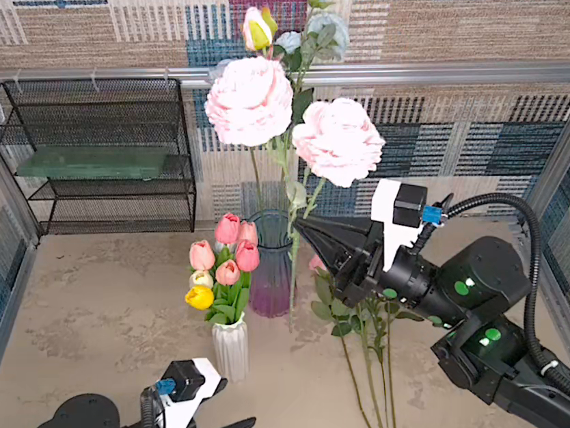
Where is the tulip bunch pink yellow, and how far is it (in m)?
(221, 273), 0.733 m
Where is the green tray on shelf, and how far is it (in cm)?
(68, 161), 99.4 cm
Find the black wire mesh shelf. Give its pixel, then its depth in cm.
(90, 155), 110.3 cm
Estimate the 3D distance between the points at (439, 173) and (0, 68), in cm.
92.2
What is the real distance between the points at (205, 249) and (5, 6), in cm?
55.5
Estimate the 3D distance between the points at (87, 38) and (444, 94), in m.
0.680
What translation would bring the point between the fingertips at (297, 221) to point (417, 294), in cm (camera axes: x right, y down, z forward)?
12.8, 8.0, -1.4
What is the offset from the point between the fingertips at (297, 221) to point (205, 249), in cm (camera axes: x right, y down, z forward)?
-12.0, 2.3, 16.6
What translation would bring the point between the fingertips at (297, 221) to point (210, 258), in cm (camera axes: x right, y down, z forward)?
-11.4, 3.6, 17.4
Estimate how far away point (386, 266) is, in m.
0.531
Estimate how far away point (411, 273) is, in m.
0.546
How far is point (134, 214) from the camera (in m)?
1.247
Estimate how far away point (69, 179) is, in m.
1.153
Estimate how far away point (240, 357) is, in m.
0.905
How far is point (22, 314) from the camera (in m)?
1.079
